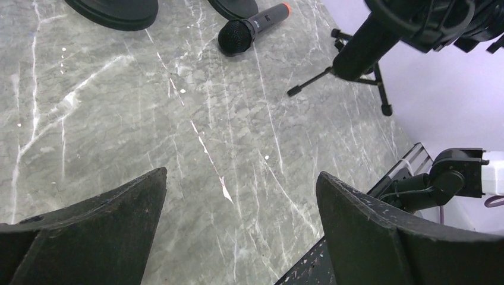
- Distance between end-effector fingertips and the round-based stand near x=125, y=15?
[A] 277 mm
[B] 431 mm
[C] 1044 mm
[D] 671 mm
- [A]
- how far is the microphone near x=238, y=34 off the gripper centerline, left or right?
- Left by 15 mm.
- Robot self-check: advance 500 mm in gripper direction; still short of the microphone near x=238, y=34?
[A] No
[B] Yes
- [A]
